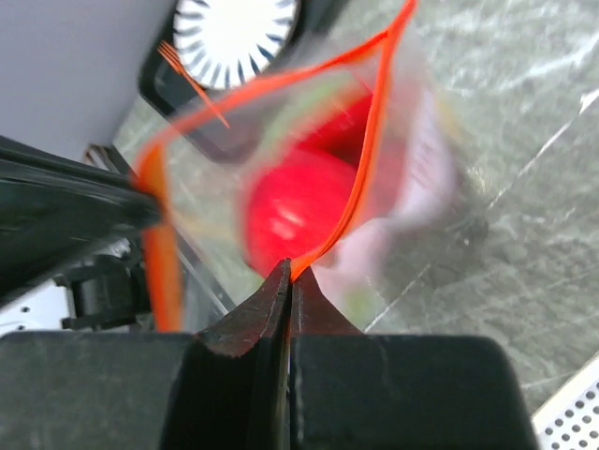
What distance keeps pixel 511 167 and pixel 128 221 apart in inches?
13.22

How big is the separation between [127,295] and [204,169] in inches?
7.74

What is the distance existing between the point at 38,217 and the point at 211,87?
0.419 metres

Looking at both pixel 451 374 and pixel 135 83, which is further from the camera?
pixel 135 83

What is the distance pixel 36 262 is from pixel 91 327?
0.319 meters

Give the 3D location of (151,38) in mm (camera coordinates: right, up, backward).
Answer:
(-241, 285, -565)

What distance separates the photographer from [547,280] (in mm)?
328

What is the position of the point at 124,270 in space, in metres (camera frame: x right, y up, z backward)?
(-0.220, -0.057, -0.443)

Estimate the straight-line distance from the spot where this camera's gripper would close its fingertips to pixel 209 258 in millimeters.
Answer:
388

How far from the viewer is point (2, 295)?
13.2 centimetres

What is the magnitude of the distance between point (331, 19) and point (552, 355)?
424 mm

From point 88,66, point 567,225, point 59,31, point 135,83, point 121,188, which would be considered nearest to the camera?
point 121,188

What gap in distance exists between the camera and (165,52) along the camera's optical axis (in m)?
0.546

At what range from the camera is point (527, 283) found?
335 millimetres

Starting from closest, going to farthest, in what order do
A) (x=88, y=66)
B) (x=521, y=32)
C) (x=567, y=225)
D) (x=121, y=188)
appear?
(x=121, y=188) < (x=567, y=225) < (x=521, y=32) < (x=88, y=66)

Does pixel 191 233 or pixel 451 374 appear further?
pixel 191 233

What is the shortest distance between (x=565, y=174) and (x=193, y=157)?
1.477 ft

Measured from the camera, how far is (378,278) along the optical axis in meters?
0.400

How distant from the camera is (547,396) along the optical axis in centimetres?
32.4

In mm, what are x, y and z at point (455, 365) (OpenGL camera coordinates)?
(13, -12, -32)

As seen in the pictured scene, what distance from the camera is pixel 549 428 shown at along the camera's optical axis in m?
0.319

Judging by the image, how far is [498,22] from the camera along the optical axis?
1.164 ft

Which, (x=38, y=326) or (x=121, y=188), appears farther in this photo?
(x=38, y=326)

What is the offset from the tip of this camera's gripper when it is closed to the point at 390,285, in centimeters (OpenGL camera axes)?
(9.5, -4.8, -24.4)

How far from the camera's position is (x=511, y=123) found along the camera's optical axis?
0.346m

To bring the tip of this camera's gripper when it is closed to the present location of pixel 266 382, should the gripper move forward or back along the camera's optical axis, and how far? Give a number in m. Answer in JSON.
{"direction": "back", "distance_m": 0.092}

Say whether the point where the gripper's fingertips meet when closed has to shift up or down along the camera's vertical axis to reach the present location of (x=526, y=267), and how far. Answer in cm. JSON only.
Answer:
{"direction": "down", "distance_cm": 2.3}
